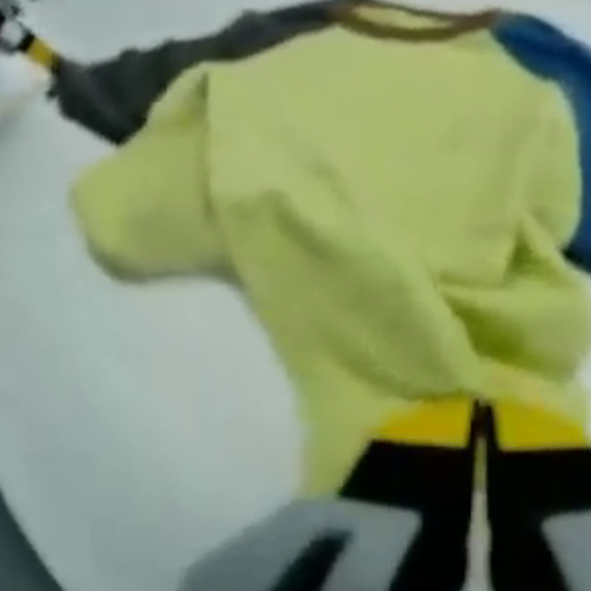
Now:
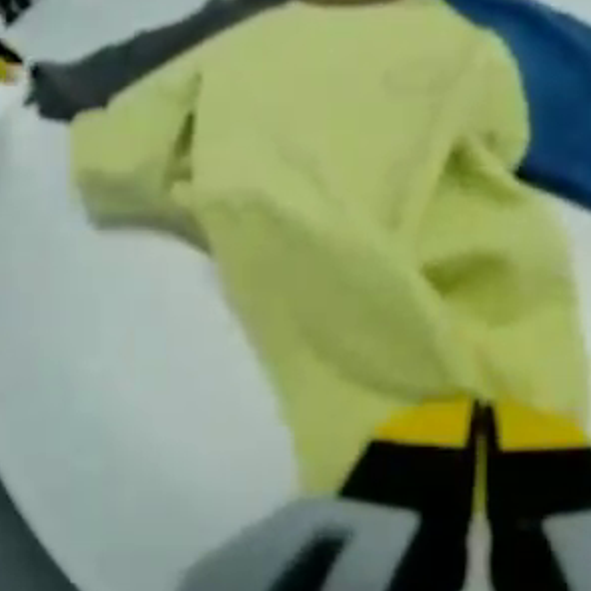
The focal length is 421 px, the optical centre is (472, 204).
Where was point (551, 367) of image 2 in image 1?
hidden
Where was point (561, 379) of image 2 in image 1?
out of view
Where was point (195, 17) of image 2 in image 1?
[227, 31]
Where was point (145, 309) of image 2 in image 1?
[169, 350]
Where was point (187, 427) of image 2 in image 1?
[214, 477]
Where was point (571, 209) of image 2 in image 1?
out of view
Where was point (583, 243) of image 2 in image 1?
out of view
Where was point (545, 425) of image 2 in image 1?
on the gripper
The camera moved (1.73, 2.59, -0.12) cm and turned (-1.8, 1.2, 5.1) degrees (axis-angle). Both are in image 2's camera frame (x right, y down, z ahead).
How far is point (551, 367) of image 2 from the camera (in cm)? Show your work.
Match in image 1: hidden, so can't triangulate
Depth ≈ 13.1 cm
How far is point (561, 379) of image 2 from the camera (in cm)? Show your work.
Match in image 1: out of view, so can't triangulate
Depth ≈ 12.9 cm
